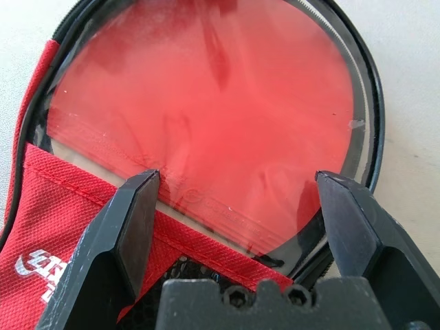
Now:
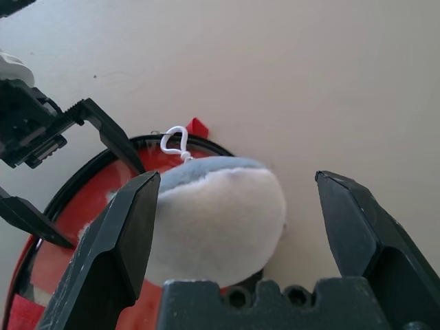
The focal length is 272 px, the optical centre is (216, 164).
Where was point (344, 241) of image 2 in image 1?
on the gripper
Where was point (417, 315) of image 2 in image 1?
on the gripper
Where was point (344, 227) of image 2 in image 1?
on the gripper
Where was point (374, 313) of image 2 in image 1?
on the gripper
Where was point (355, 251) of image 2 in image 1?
on the gripper
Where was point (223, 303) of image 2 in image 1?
on the gripper
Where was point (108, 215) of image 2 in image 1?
on the gripper
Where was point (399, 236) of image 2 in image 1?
on the gripper
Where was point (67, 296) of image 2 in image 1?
on the gripper
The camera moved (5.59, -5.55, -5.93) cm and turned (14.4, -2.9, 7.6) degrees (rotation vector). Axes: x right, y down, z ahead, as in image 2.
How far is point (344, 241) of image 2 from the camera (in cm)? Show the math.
Match in image 1: it moves with the camera, so can't triangulate
Depth: about 9.3 cm
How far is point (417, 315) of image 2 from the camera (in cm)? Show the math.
Match in image 1: it moves with the camera, so can't triangulate
Depth: about 6.5 cm
